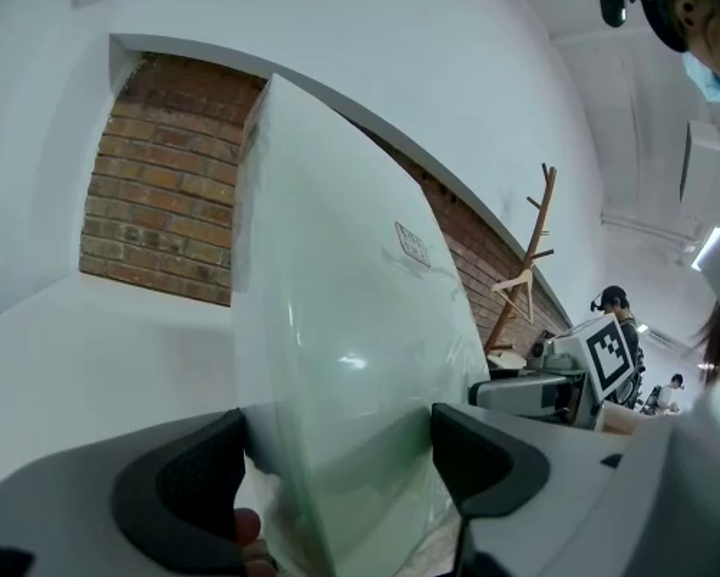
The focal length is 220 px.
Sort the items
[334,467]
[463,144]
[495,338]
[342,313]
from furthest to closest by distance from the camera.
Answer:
[495,338], [463,144], [342,313], [334,467]

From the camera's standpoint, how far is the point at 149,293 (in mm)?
460

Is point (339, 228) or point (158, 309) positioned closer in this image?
point (339, 228)

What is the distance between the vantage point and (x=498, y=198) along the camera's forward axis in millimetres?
809

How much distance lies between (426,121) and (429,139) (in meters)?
0.057

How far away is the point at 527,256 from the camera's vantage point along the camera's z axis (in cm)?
74.4

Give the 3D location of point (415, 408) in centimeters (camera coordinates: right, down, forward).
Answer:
(2.8, 5.7, 9.5)

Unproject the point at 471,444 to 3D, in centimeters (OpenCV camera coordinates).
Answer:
(4.2, 5.5, 6.4)

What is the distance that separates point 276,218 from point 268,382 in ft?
0.201

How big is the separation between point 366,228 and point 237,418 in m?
0.107

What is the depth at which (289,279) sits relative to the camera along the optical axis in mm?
76

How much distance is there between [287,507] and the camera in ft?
0.171

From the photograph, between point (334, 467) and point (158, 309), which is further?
point (158, 309)

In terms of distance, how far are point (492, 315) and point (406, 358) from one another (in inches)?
59.60

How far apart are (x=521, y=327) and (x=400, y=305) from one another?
204.5cm

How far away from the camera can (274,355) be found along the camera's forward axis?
2.64 inches

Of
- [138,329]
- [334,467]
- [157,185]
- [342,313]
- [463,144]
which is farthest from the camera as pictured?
[463,144]

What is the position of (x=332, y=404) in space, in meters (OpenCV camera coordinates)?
(-0.009, 0.041, 0.070)

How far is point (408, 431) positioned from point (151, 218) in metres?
0.733

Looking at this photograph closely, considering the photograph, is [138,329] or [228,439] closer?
[228,439]

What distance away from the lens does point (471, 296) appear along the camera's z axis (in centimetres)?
115.5

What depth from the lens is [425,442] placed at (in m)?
0.092

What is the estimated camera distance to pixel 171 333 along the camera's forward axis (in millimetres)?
409
